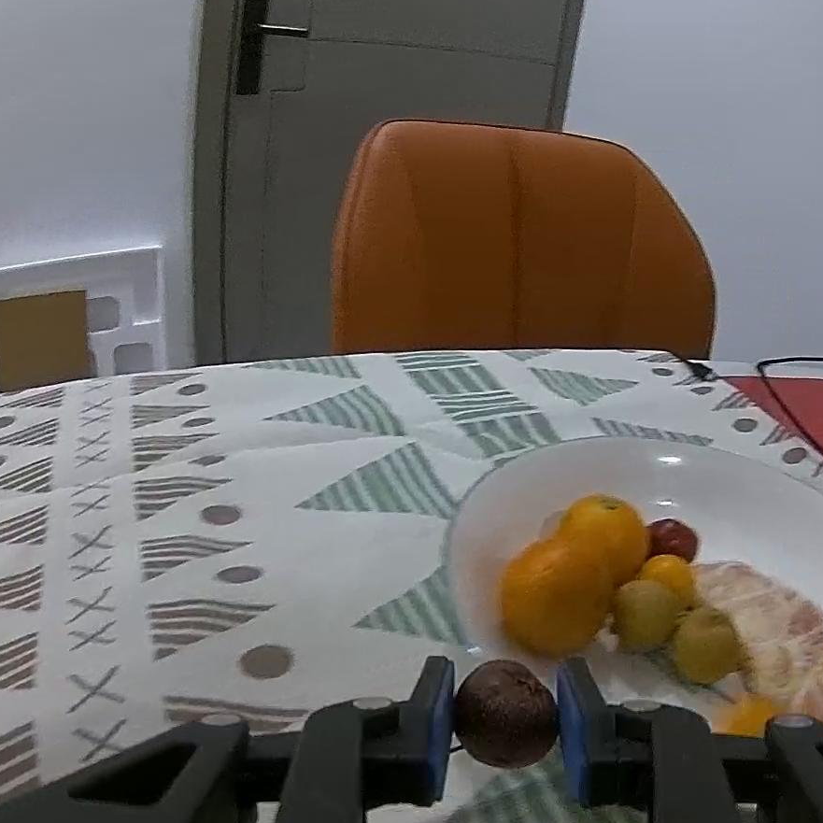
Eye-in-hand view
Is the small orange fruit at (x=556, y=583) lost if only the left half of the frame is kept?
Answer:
Yes.
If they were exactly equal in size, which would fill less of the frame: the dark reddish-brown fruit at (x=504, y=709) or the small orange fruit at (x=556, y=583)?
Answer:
The small orange fruit.
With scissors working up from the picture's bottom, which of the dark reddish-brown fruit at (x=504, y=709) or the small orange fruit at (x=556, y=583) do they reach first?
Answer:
The dark reddish-brown fruit.
